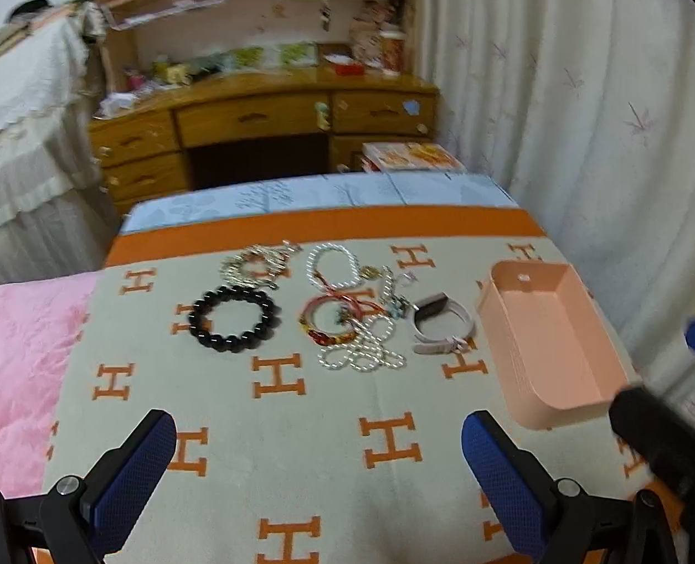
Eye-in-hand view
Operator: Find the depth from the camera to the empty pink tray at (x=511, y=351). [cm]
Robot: 27.8 centimeters.
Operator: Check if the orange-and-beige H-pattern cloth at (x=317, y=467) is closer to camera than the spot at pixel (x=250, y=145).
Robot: Yes.
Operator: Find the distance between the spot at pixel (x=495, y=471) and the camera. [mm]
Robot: 81 millimeters.
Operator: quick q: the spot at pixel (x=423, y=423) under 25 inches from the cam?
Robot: Yes.
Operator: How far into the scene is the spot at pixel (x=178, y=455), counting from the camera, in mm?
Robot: 230 millimeters.
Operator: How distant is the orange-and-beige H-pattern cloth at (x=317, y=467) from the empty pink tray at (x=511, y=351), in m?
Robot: 0.195 meters.
